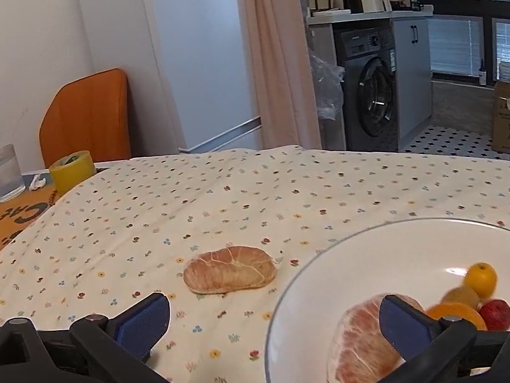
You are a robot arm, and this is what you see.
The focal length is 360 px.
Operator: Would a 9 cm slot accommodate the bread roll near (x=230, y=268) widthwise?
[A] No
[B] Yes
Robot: B
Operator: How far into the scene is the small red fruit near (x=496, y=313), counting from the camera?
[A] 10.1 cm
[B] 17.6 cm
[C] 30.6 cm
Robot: B
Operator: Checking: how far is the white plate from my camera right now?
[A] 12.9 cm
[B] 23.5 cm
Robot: B
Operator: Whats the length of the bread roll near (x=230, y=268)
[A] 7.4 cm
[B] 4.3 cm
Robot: A
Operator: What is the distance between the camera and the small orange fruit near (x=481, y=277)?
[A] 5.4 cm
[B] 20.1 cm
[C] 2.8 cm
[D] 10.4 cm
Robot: B
